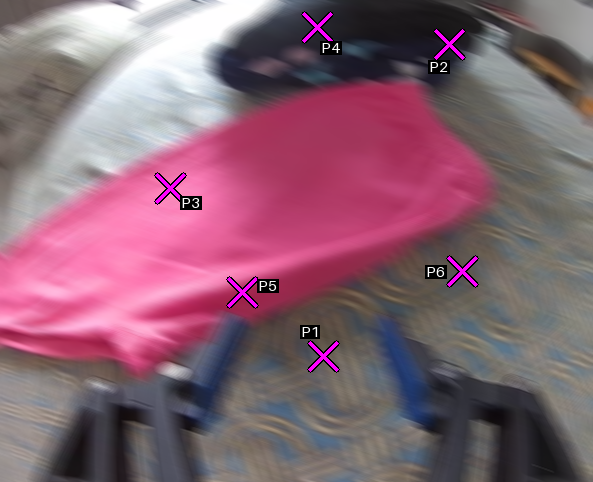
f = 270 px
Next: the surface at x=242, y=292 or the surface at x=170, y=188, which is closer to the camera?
The surface at x=242, y=292.
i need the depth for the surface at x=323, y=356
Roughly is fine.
14 centimeters.
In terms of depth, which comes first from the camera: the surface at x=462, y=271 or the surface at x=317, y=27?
The surface at x=462, y=271.
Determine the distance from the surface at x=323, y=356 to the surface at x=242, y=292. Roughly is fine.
6 centimeters.
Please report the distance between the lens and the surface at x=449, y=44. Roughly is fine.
19 centimeters.
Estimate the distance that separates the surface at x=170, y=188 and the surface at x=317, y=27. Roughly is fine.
20 centimeters.
